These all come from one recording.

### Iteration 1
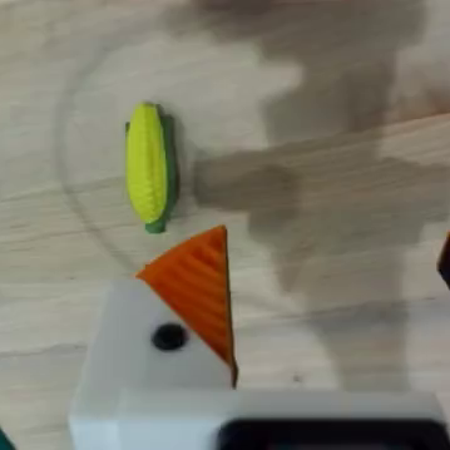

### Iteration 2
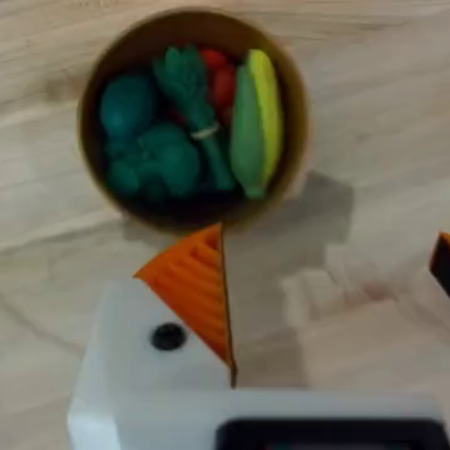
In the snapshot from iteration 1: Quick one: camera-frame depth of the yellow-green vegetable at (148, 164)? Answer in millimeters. ~320 millimeters
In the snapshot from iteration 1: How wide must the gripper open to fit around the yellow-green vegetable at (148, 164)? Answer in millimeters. ~38 millimeters
